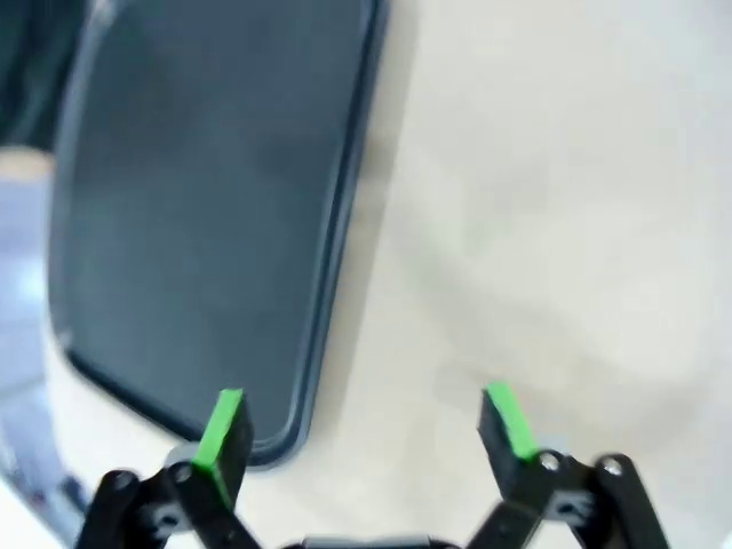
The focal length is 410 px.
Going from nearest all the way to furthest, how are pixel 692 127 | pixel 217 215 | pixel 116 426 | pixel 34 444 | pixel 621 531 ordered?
pixel 621 531
pixel 692 127
pixel 217 215
pixel 116 426
pixel 34 444

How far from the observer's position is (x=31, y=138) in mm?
330

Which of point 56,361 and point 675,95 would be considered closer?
point 675,95

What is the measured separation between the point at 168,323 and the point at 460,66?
0.767 ft

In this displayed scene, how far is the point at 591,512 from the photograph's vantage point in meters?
0.09

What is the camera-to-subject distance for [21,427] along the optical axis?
70.46 inches

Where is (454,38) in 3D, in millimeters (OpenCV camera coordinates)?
(45, -122, 181)

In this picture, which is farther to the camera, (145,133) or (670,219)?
(145,133)

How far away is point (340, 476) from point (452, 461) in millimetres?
70

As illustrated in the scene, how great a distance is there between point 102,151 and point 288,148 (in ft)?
0.55

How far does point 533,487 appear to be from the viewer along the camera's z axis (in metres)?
0.08

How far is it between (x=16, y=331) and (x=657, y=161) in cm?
271.6

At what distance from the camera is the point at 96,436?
1.031 feet

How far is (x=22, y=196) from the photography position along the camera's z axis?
5.271ft

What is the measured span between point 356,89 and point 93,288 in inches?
9.78

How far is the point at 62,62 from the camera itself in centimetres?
29.5

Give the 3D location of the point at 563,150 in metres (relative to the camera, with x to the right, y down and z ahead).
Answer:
(0.093, -0.062, 0.173)

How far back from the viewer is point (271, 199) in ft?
0.72

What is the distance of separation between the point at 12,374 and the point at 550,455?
2948mm

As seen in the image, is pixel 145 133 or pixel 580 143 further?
pixel 145 133

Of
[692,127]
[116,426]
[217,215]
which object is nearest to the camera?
[692,127]

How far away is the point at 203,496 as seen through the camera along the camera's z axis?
0.270 feet

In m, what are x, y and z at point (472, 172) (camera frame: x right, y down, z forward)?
(0.051, -0.052, 0.188)
